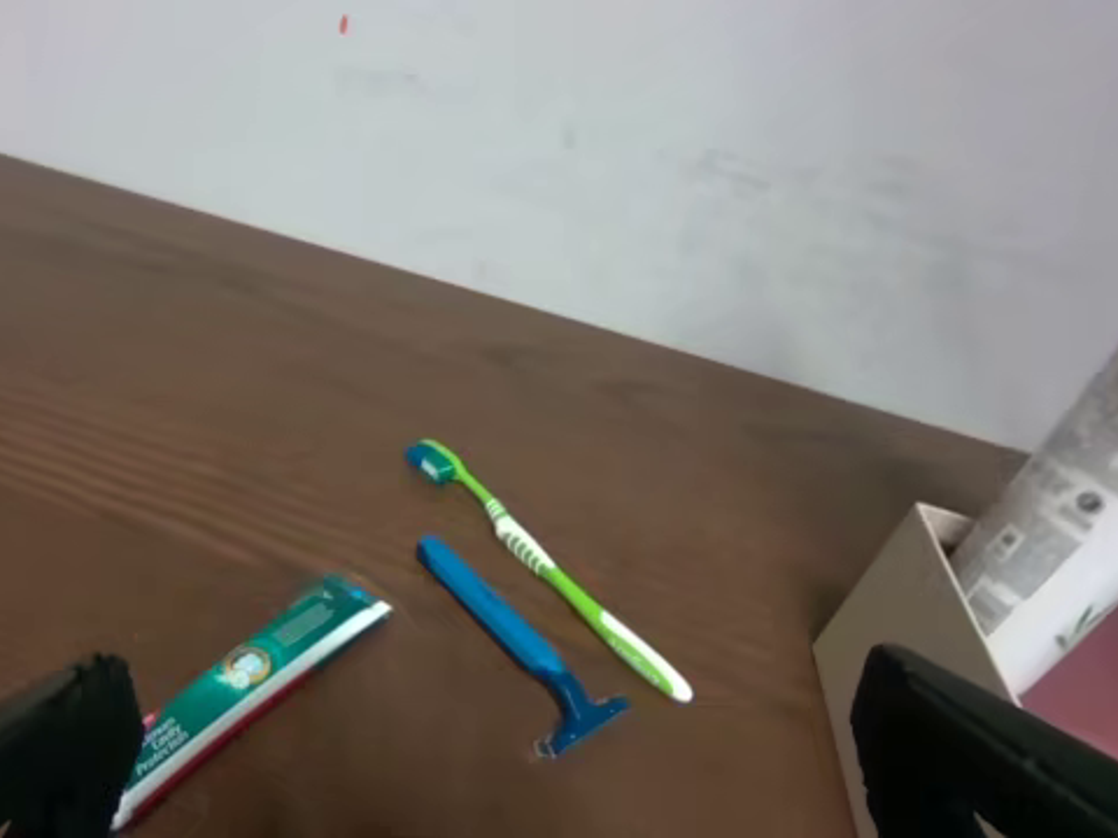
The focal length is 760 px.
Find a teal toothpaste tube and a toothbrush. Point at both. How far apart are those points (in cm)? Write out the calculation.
Teal toothpaste tube: at (336, 613), depth: about 29.6 cm
Toothbrush: at (434, 462), depth: about 39.8 cm
Offset across the image: about 6.3 cm
Depth offset = 39.8 - 29.6 = 10.2 cm
Straight-line distance = sqrt(offset across the image^2 + depth offset^2) = sqrt(6.3^2 + 10.2^2) = 12.0 cm
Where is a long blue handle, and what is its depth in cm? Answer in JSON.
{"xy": [527, 648], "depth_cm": 30.0}
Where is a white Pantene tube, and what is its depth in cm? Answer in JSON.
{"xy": [1107, 501], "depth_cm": 24.6}
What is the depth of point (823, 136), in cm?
52.0
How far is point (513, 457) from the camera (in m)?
0.44
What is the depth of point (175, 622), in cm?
28.9
